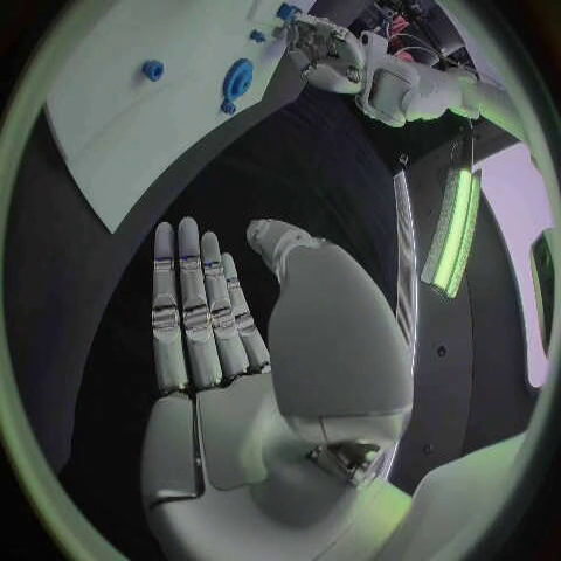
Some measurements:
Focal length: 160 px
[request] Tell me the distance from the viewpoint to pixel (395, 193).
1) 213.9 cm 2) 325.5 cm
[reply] 1)
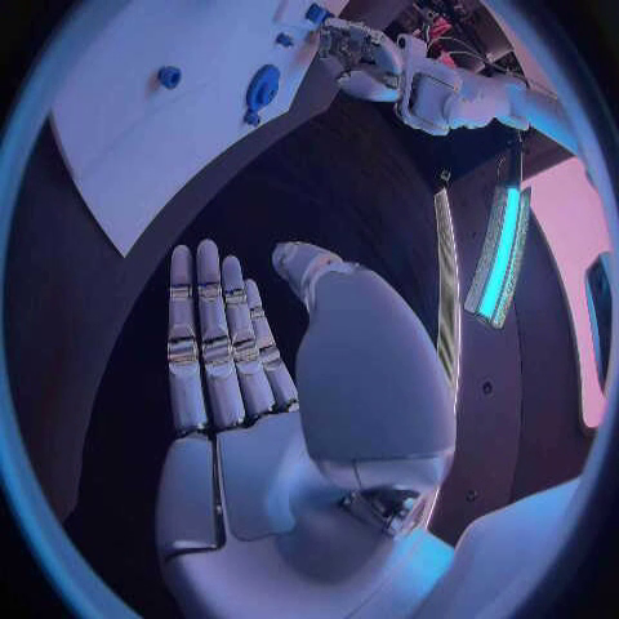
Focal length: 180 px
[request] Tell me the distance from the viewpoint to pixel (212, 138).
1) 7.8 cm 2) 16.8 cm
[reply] 2)
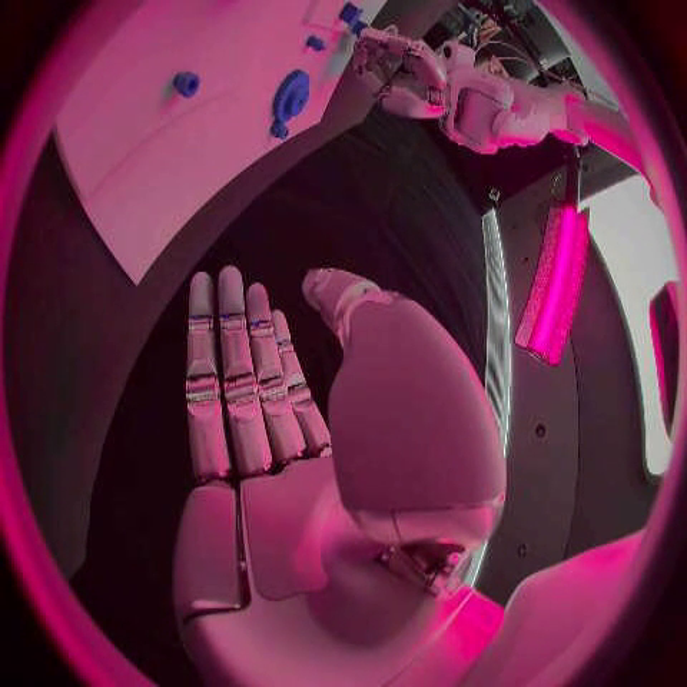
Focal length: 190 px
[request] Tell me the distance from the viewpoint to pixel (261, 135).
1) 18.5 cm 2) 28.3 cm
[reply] 1)
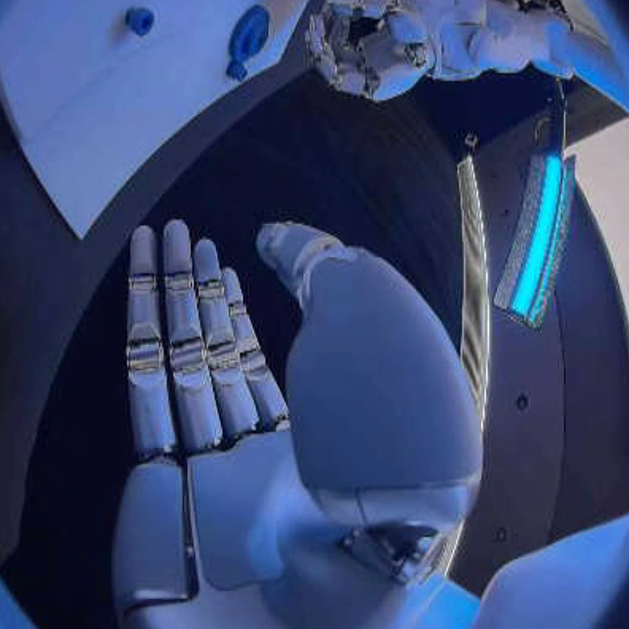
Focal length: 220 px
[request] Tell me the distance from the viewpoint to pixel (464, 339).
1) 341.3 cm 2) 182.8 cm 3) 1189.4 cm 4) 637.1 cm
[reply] 2)
